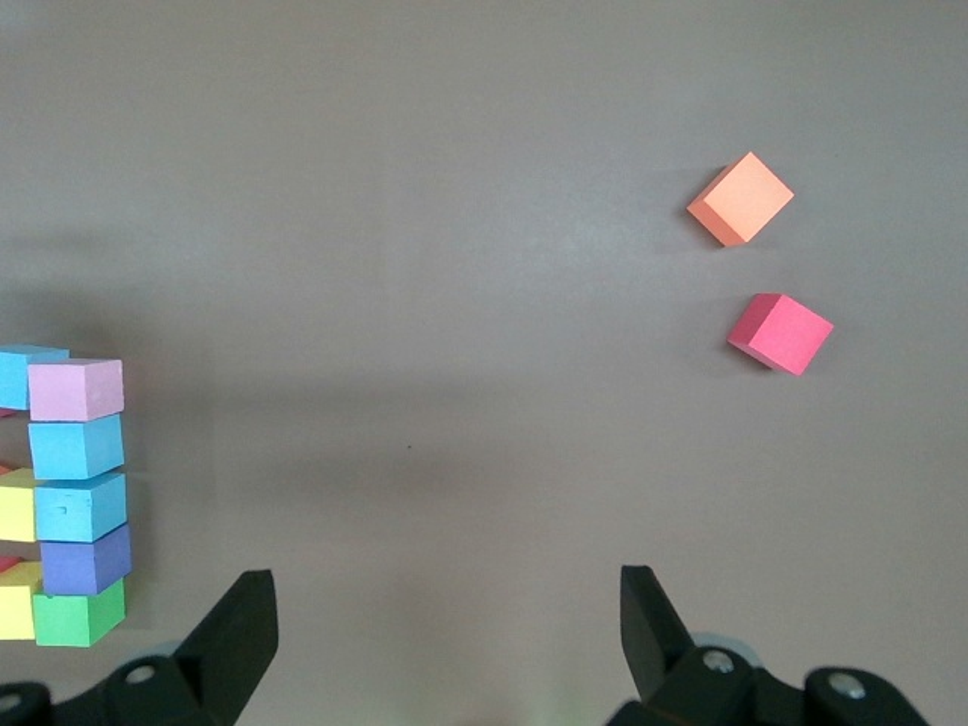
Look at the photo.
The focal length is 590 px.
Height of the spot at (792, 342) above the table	2.1 inches
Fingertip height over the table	18.9 inches
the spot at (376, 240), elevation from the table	0.0 inches
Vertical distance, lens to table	25.0 inches
